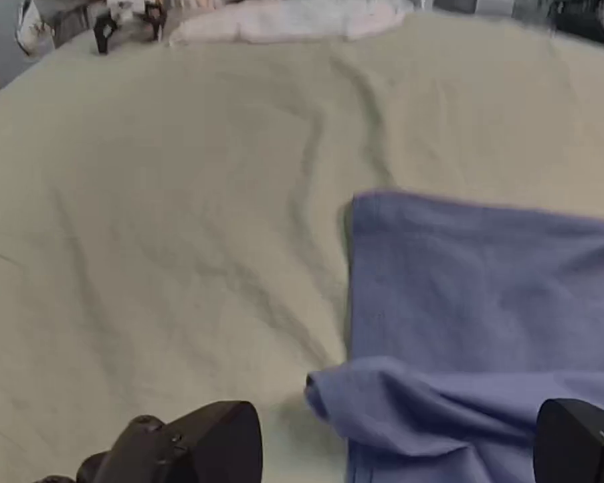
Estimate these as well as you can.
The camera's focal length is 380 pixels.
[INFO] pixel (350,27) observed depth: 0.59 metres
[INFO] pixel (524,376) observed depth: 0.18 metres
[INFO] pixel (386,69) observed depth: 0.47 metres
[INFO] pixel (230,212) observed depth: 0.30 metres
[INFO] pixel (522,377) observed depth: 0.18 metres
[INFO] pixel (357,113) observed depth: 0.39 metres
